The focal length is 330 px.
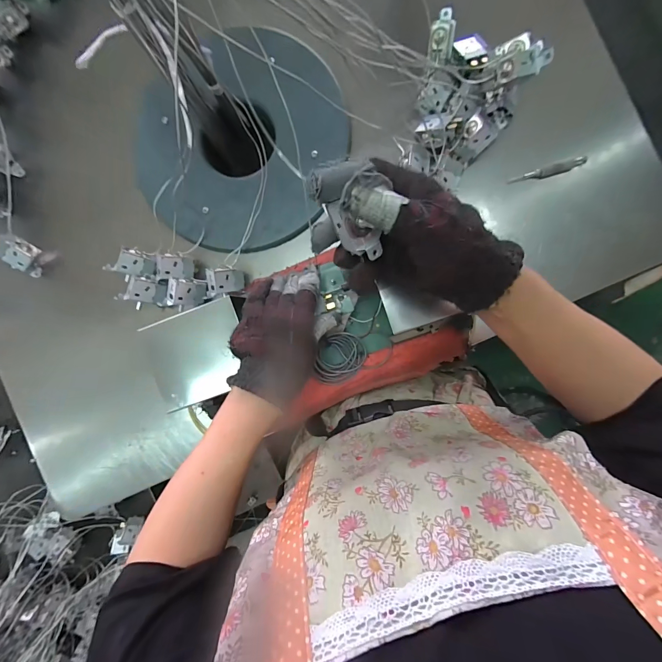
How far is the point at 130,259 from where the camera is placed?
45.6cm

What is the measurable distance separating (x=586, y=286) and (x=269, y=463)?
500mm

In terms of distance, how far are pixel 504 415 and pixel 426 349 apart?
14.7 cm

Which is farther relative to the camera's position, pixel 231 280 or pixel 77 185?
pixel 77 185

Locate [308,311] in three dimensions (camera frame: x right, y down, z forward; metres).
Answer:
(-0.025, -0.022, 0.367)

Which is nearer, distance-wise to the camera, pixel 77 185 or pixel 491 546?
pixel 491 546

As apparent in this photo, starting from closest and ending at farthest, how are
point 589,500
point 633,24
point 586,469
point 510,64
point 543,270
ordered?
point 589,500, point 586,469, point 510,64, point 543,270, point 633,24

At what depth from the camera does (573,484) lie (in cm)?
21.2

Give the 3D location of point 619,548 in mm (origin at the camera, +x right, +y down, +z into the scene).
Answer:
(152, 115, 174)

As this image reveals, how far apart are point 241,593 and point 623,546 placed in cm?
21.7

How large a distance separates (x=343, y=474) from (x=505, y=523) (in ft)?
0.407

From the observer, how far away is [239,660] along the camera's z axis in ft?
0.568

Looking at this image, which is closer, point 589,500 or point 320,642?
point 320,642

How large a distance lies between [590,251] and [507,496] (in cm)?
39.7

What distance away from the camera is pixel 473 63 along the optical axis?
1.354ft

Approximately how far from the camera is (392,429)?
0.314m

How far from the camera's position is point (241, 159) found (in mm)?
530

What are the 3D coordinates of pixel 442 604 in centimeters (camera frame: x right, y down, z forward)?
(6.0, 14.6, 17.6)

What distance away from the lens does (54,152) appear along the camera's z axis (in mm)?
593

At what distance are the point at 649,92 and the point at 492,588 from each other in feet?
3.454

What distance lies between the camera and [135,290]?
45.1 cm

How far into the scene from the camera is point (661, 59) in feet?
2.256

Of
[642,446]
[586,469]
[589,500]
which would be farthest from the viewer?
[642,446]
